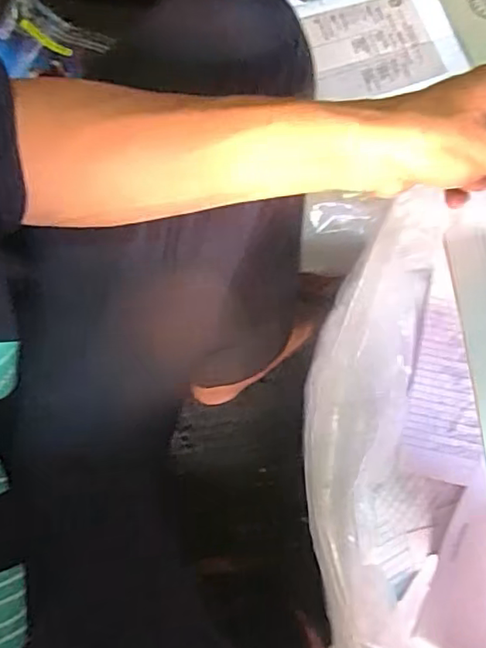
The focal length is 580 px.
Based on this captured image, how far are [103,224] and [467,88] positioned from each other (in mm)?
235

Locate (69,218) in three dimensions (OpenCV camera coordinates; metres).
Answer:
(-0.103, -0.065, 0.374)

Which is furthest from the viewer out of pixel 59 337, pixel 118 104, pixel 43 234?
pixel 59 337

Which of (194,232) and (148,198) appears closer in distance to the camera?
(148,198)

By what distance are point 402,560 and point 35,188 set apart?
0.375 m

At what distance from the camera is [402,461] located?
1.512 feet

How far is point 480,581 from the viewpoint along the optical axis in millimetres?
410

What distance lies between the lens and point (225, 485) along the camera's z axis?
2.546ft

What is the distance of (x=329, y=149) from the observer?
0.320 m

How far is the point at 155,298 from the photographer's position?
0.456 metres

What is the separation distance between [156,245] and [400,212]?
0.183 meters

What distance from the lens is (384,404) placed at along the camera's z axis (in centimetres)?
47.5

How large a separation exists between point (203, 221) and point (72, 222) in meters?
0.096

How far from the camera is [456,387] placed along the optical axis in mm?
461

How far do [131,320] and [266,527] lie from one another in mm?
404

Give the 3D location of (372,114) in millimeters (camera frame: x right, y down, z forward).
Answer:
(72, -115, 304)

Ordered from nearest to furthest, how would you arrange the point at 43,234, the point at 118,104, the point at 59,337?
the point at 118,104
the point at 43,234
the point at 59,337

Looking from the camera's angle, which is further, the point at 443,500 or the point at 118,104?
the point at 443,500

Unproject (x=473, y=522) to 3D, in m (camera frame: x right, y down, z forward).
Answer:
(0.179, 0.152, 0.431)

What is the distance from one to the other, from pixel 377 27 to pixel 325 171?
0.438 metres

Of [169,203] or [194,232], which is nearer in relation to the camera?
[169,203]

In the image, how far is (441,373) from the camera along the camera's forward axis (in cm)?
46.9

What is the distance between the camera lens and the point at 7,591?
0.378 m
